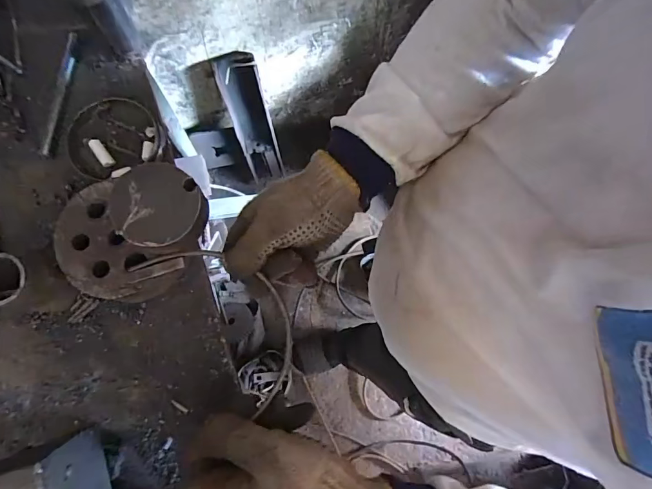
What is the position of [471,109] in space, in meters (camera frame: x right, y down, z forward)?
(0.121, -0.113, 0.341)

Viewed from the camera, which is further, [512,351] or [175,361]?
[175,361]

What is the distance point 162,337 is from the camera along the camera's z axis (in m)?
0.369

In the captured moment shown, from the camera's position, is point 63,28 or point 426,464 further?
point 426,464

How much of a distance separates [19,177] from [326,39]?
2.719 ft

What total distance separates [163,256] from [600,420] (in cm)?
31.4

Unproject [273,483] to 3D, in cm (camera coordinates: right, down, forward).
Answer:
(-3.3, 15.0, 24.7)

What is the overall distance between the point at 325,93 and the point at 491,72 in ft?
3.226

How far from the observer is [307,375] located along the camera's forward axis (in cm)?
120.8

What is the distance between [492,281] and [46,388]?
0.390m

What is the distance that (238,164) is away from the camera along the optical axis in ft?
4.153

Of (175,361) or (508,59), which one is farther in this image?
(175,361)

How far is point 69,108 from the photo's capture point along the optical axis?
40.8cm

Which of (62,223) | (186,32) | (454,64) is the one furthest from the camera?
(186,32)

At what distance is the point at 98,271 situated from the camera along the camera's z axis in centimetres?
33.6

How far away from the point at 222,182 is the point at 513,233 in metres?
1.226

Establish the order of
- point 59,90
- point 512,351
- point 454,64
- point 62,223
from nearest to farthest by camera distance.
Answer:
point 512,351, point 454,64, point 62,223, point 59,90

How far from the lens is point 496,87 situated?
0.333 meters

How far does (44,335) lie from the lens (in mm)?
363

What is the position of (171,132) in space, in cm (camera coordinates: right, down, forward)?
(-38.3, -27.7, 98.0)

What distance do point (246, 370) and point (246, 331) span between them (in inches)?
4.36

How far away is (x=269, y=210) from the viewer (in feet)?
1.033

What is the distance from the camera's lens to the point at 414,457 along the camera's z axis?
1.170 m
